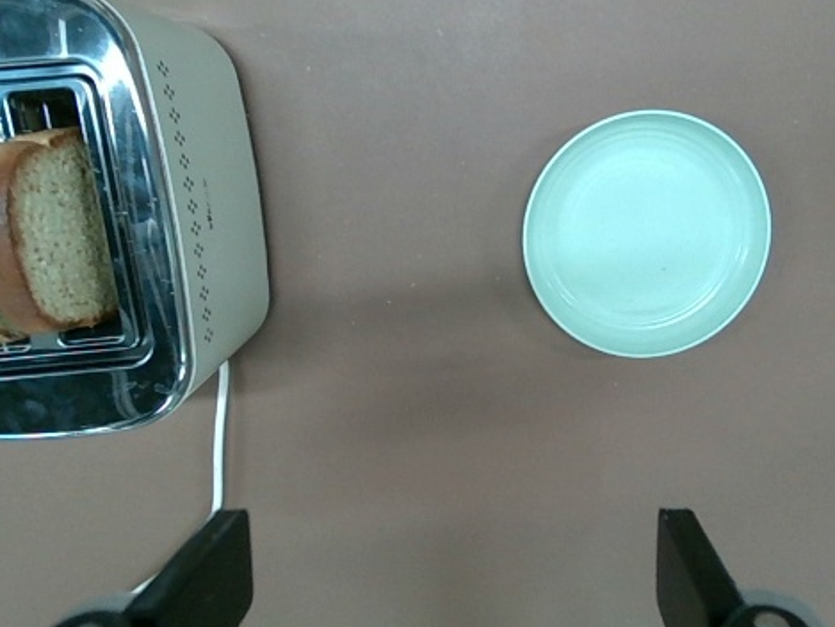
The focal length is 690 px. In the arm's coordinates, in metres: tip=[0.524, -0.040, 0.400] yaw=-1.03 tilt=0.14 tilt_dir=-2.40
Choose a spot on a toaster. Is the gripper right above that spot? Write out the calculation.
Toaster: pixel (25, 57)
Going straight down, the gripper lands at: (474, 229)
Error right in the image: about -0.227 m
Error up in the image: about 0.126 m
Image right, in the arm's axes = (cos(yaw), sin(yaw)) = (cos(-1.03), sin(-1.03)) = (0.515, -0.857)
Image up, in the arm's axes = (-sin(yaw), cos(yaw)) = (0.857, 0.515)
Move = error right * image right + error up * image up = -0.227 * (0.515, -0.857) + 0.126 * (0.857, 0.515) = (-0.009, 0.259) m
New position = tip + move = (0.524, -0.040) + (-0.009, 0.259) = (0.515, 0.219) m
Length of the move = sqrt((-0.009)^2 + 0.259^2) = 0.259 m
Lined up (within 0.02 m)? 0.259 >= 0.02, so no
